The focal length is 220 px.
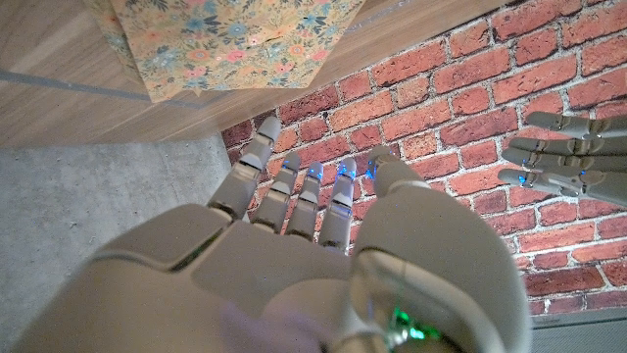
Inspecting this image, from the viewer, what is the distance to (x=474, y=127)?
0.592 metres

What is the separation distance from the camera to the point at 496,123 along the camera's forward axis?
1.902 ft

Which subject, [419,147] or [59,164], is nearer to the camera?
[59,164]

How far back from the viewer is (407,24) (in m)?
0.434

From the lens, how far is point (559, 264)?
2.063 feet

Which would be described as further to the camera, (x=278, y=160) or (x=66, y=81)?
(x=278, y=160)

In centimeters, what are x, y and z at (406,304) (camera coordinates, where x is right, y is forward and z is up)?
(1.8, 4.5, -2.3)

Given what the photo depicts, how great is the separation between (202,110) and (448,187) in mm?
679

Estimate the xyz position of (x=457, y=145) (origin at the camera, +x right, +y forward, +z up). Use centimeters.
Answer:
(39.1, 60.9, 10.0)

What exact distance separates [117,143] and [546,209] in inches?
43.81

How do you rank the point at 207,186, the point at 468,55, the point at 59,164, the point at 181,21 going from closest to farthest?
the point at 181,21, the point at 59,164, the point at 468,55, the point at 207,186

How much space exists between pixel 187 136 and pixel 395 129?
61.4 centimetres

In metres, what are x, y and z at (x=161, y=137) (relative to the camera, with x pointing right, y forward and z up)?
(-0.410, 0.571, 0.113)

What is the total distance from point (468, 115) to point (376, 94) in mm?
251

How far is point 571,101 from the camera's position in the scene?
54.0cm

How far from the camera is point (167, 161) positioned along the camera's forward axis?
0.617 m

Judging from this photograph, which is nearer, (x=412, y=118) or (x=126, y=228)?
(x=126, y=228)

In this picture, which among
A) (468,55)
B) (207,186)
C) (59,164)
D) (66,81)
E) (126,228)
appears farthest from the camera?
(207,186)

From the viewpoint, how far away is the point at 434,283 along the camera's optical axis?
43 millimetres

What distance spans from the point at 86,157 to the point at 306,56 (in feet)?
1.602

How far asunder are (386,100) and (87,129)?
0.660 m

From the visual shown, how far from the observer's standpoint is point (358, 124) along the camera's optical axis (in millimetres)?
651

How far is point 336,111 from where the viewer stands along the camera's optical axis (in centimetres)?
65.6
